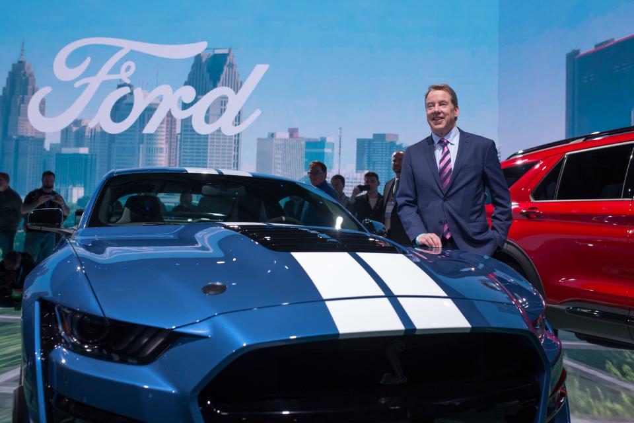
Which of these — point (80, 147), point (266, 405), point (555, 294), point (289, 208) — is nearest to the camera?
point (266, 405)

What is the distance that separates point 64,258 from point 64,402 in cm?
55

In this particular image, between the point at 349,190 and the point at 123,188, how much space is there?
639 inches

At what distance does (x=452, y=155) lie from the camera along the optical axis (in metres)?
2.54

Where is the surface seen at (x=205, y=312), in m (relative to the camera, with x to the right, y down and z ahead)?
(-0.25, 0.22, 1.21)

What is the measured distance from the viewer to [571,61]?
36.4 ft

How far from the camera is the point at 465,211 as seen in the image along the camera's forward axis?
2.49 meters

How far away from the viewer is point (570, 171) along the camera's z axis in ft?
11.6

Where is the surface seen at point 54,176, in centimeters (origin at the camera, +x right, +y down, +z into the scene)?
(-338, -46, 708)

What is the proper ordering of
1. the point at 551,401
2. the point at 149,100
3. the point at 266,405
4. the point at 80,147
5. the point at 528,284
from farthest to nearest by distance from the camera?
1. the point at 80,147
2. the point at 149,100
3. the point at 528,284
4. the point at 551,401
5. the point at 266,405

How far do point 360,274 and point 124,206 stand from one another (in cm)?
145

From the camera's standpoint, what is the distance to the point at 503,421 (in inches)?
51.3

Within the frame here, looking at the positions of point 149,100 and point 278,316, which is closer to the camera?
point 278,316

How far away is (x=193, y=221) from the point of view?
250 cm

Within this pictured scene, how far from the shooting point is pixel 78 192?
46.0 feet

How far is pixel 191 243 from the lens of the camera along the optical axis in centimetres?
177

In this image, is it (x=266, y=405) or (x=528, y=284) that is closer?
(x=266, y=405)

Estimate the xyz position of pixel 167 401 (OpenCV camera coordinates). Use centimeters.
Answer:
(-30, 38, 111)

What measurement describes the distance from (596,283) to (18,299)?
15.7ft

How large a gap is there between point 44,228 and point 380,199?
5052 millimetres

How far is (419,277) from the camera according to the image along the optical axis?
5.08 ft

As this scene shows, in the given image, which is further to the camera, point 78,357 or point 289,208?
point 289,208

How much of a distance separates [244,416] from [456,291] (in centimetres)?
66
